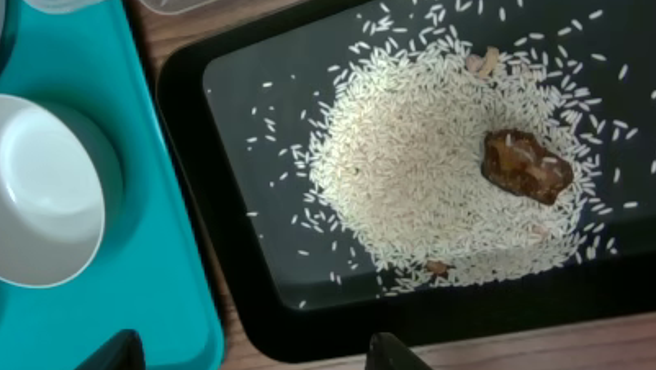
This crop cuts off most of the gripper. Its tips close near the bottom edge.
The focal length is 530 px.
Would the black tray near x=655, y=280 remain out ahead of the end effector after it moves 30 cm forward?
No.
Relative to where the hand is now, is the teal tray near x=69, y=63 left or right? Tell me briefly.
Left, no doubt.
At what distance from the camera does the bowl near x=25, y=174 appear? Tell me briefly.
Maybe 35.9 cm.
